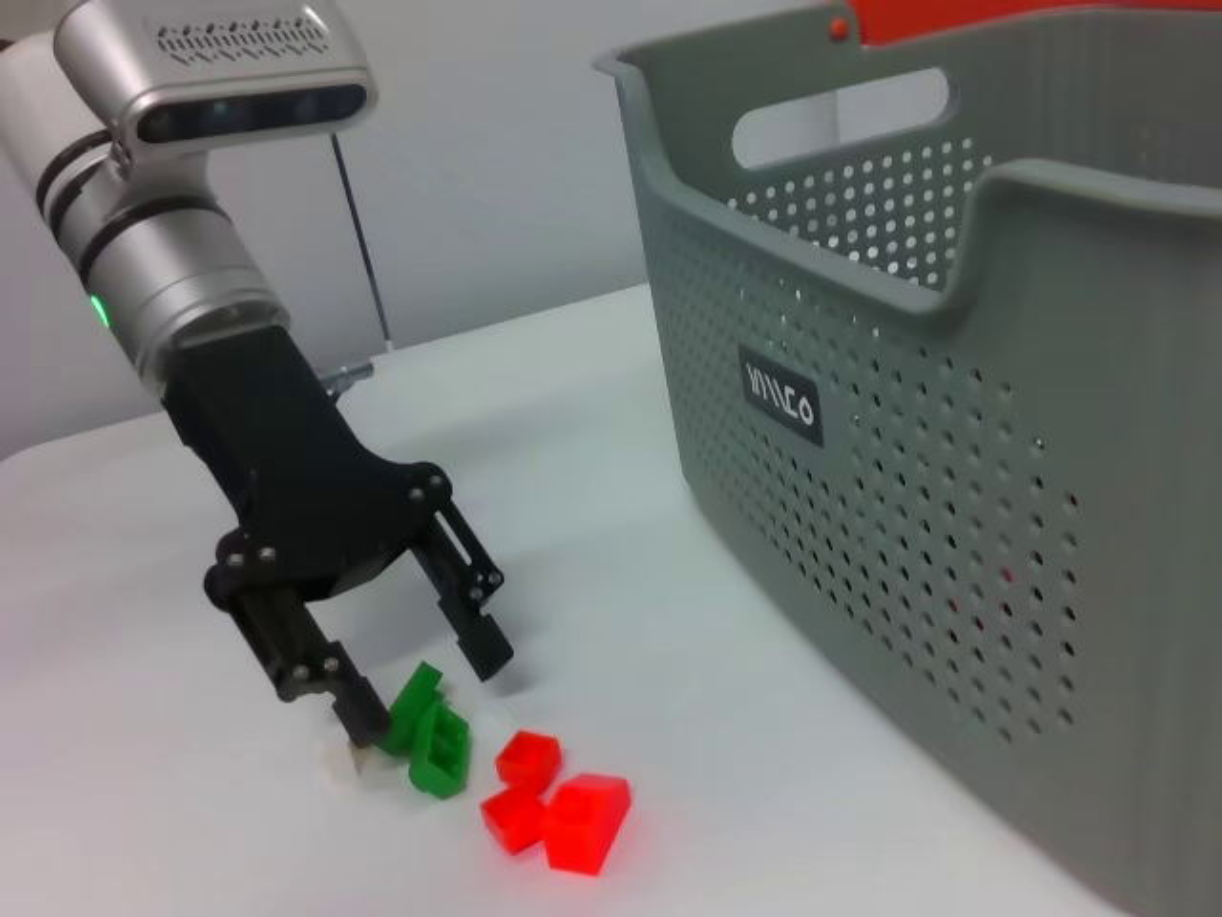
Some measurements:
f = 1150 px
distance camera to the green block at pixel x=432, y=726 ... 39 cm.
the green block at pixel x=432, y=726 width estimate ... 2 cm.
